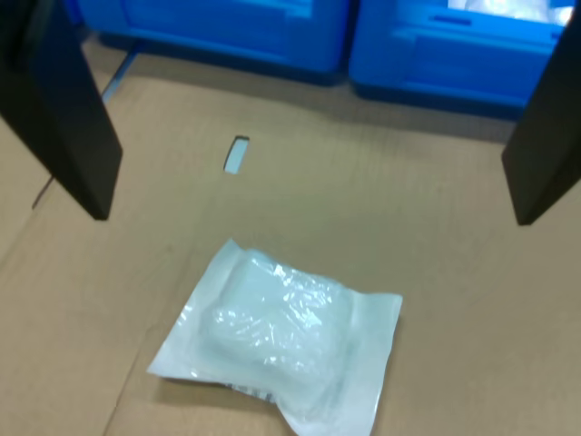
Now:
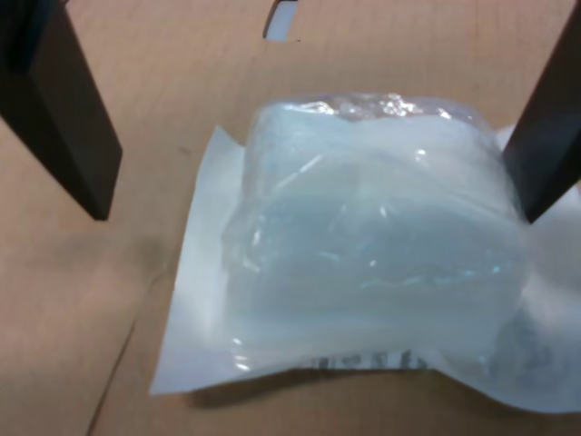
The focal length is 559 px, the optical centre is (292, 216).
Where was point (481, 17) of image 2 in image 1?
[358, 172]
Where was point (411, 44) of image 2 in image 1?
[313, 186]
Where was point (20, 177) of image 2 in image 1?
[68, 257]
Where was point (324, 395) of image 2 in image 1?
[234, 401]
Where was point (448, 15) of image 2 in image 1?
[339, 168]
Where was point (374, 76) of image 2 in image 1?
[288, 208]
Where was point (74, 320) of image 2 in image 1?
[104, 351]
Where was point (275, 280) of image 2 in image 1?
[214, 348]
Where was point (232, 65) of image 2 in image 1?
[202, 188]
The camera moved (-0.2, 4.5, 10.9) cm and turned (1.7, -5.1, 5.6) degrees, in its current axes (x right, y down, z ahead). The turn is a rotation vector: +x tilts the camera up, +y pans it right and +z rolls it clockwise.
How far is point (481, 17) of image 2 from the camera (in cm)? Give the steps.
Match in image 1: (358, 172)
Lens distortion: small
With the camera's turn undone = (358, 172) rotated by (-1.7, 5.1, -5.6) degrees = (405, 179)
Shift in y = 179 − 17 = 162 px
Pixels from centre = 179 − 216 = -37 px
Depth = (focal length × move down − pixels from centre × move ahead) ÷ shift = (559 × 4.5 − (-37) × 10.9) ÷ 162 = (2515.5 − (-403.3)) ÷ 162 = 2918.8 ÷ 162 = 18.0 cm
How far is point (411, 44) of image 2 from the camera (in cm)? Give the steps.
Match in image 1: (313, 186)
Lens distortion: small
With the camera's turn undone = (313, 186) rotated by (-1.7, 5.1, -5.6) degrees = (361, 198)
Shift in y = 198 − 44 = 154 px
Pixels from centre = 198 − 216 = -18 px
Depth = (focal length × move down − pixels from centre × move ahead) ÷ shift = (559 × 4.5 − (-18) × 10.9) ÷ 154 = (2515.5 − (-196.2)) ÷ 154 = 2711.7 ÷ 154 = 17.6 cm
